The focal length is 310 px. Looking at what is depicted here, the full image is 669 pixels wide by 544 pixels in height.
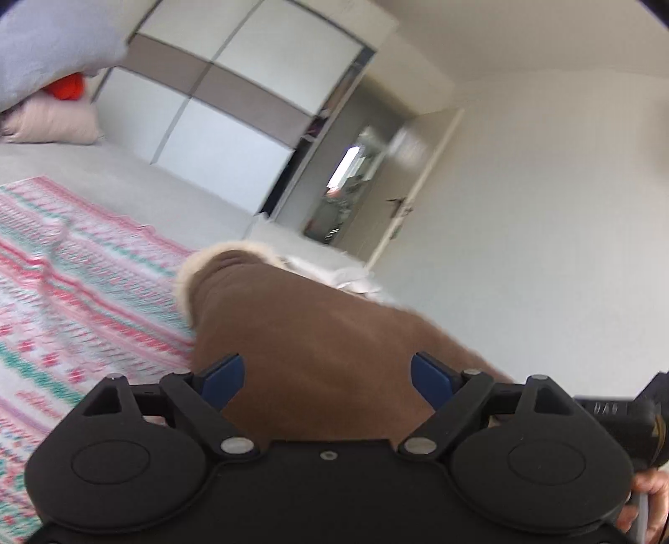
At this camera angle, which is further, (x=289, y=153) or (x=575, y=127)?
(x=289, y=153)

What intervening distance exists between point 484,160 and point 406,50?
1.476m

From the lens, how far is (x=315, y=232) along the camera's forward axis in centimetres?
449.4

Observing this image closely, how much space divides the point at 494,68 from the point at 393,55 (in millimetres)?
935

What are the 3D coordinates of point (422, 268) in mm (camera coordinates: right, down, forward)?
(627, -102, 2020)

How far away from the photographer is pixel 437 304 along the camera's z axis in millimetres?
1823

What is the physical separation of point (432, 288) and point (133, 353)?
184.6 cm

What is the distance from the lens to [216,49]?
1567mm

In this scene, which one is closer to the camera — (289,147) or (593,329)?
(593,329)

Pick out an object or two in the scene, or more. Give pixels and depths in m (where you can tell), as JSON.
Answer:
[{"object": "pale blue pillow", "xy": [54, 46]}, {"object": "wardrobe", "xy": [235, 108], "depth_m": 1.779}, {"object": "pink pillow", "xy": [50, 126]}, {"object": "brown garment", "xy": [318, 326]}, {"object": "open door", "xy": [402, 183], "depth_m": 2.406}]

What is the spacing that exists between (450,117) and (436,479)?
2716 millimetres

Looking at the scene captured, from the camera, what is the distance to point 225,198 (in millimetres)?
2004

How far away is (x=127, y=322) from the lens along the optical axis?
277mm

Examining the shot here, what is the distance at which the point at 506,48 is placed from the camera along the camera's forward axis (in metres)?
1.636

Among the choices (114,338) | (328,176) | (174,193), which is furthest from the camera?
(328,176)

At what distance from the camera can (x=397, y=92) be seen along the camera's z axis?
2.461 metres

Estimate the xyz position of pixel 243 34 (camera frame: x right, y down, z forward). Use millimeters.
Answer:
(-576, -1693, 1571)

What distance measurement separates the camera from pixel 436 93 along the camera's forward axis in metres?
2.528
